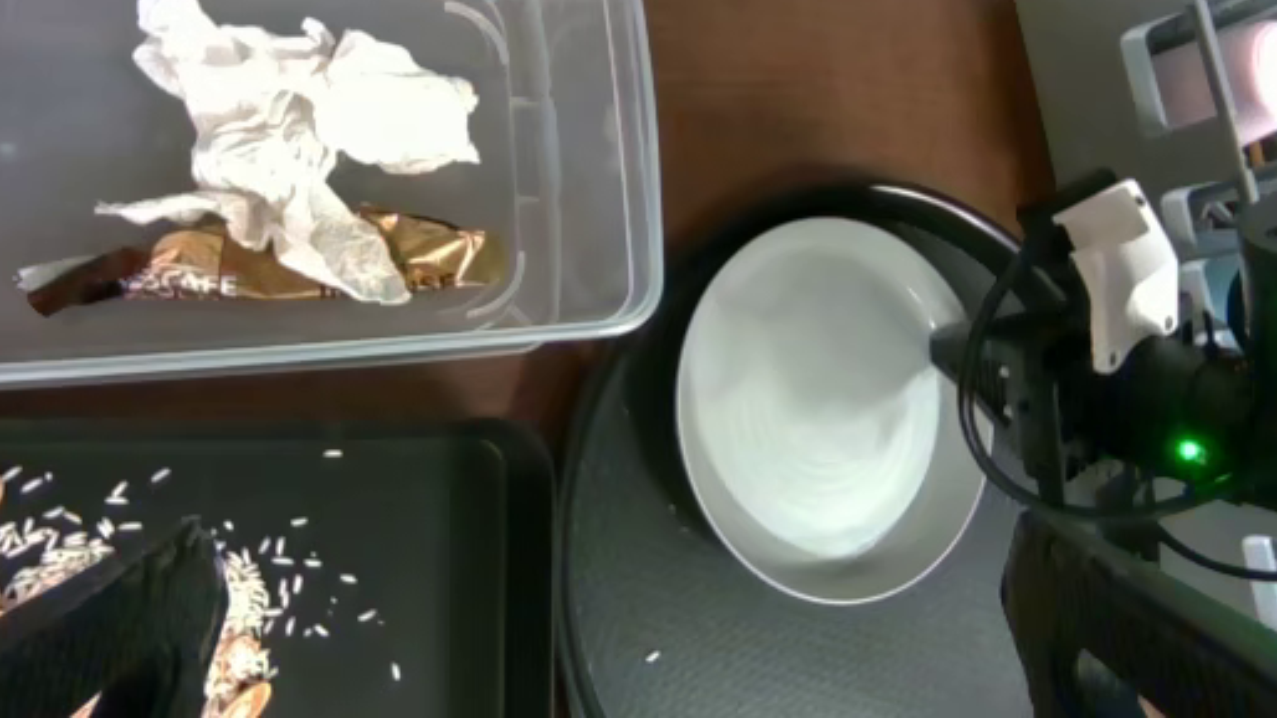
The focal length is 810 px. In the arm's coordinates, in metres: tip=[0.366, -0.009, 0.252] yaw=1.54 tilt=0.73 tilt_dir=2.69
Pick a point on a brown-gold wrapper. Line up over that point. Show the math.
Brown-gold wrapper: at (408, 257)
Where the gripper would land: (400, 469)
Gap right in the picture ≈ -0.005 m
Gap up in the picture ≈ 0.084 m
Picture right, in the arm's axes = (cos(yaw), sin(yaw)) = (cos(1.54), sin(1.54)) = (0.031, 1.000)
Picture up, in the arm's axes = (-sin(yaw), cos(yaw)) = (-1.000, 0.031)
Move = gap right × picture right + gap up × picture up = -0.005 × (0.031, 1.000) + 0.084 × (-1.000, 0.031) = (-0.084, -0.002) m
New position = tip + move = (0.366, -0.009) + (-0.084, -0.002) = (0.282, -0.011) m
Length of the move = √((-0.084)² + (-0.002)²) = 0.084 m
Lined up before moving (within 0.02 m)? 0.084 ≥ 0.02, so no
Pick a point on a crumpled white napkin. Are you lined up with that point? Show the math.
Crumpled white napkin: at (299, 132)
Where the gripper would land: (400, 469)
Gap right in the picture ≈ -0.050 m
Gap up in the picture ≈ 0.129 m
Picture right, in the arm's axes = (cos(yaw), sin(yaw)) = (cos(1.54), sin(1.54)) = (0.031, 1.000)
Picture up, in the arm's axes = (-sin(yaw), cos(yaw)) = (-1.000, 0.031)
Move = gap right × picture right + gap up × picture up = -0.050 × (0.031, 1.000) + 0.129 × (-1.000, 0.031) = (-0.131, -0.046) m
New position = tip + move = (0.366, -0.009) + (-0.131, -0.046) = (0.235, -0.055) m
Length of the move = √((-0.131)² + (-0.046)²) = 0.139 m
Lined up (within 0.02 m)? 0.139 ≥ 0.02, so no
